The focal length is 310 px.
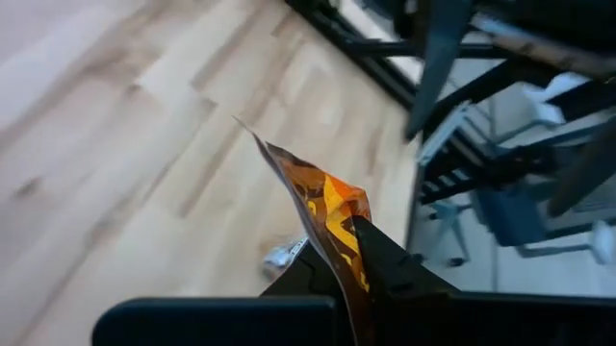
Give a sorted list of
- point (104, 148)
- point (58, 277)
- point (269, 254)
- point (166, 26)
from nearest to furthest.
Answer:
point (58, 277) < point (104, 148) < point (269, 254) < point (166, 26)

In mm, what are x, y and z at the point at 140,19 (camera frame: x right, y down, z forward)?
(-214, -197, 387)

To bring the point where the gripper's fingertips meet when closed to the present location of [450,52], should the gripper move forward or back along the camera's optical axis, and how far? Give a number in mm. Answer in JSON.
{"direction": "forward", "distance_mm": 55}

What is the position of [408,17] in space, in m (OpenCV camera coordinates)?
(0.063, -0.103, 0.201)

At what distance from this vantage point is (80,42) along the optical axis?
13.28 inches

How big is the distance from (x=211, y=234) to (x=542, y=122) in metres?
1.685

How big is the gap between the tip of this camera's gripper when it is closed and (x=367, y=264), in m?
0.037

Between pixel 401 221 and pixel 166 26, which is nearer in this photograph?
pixel 166 26

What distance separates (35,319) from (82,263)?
1.91 inches

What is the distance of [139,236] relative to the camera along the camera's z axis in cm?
30.5

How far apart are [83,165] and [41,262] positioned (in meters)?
0.093

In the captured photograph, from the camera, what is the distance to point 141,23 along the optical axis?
386 mm

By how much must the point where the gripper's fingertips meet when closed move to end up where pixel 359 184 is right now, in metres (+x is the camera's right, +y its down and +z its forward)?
(0.069, -0.006, 0.394)

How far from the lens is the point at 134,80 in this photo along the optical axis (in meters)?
0.357

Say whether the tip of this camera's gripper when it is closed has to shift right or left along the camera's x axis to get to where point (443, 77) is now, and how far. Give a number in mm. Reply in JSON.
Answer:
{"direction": "right", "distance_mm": 60}

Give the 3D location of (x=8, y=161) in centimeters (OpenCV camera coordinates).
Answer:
(-26.3, -1.2, 26.9)

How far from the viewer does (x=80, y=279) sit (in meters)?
0.268

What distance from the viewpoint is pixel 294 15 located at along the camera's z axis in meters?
0.564

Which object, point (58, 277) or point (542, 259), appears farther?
point (542, 259)

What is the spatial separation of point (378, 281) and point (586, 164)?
0.463ft

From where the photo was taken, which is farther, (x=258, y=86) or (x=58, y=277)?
(x=258, y=86)

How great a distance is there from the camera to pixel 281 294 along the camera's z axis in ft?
0.190

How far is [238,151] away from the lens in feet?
1.316

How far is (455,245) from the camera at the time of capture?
1.966m

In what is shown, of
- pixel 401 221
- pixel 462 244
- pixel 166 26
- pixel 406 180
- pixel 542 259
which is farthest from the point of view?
pixel 542 259

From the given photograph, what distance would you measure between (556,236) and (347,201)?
6.266ft

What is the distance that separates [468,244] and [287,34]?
1.968 m
